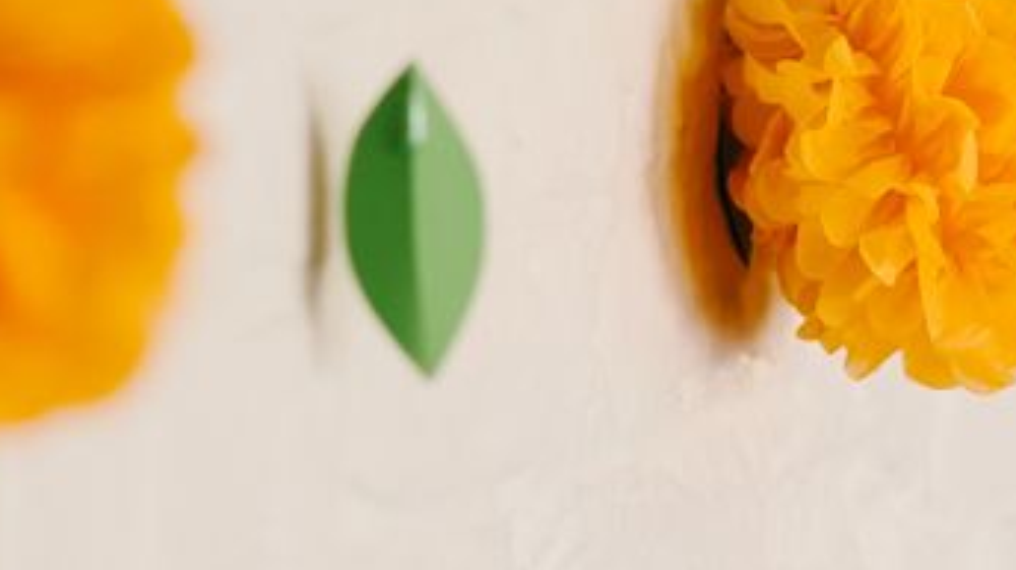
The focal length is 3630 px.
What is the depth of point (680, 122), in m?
1.297
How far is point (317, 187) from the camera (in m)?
1.155
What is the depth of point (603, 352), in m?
1.274
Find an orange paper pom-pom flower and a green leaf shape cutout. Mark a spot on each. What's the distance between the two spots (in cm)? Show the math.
Orange paper pom-pom flower: pixel (922, 152), depth ≈ 124.9 cm
Green leaf shape cutout: pixel (414, 220), depth ≈ 117.1 cm
Difference across the image ≈ 17.0 cm
Depth difference = 124.9 - 117.1 = 7.8 cm
Total distance = sqrt(difference across the image^2 + depth difference^2) = sqrt(17.0^2 + 7.8^2) = 18.7 cm
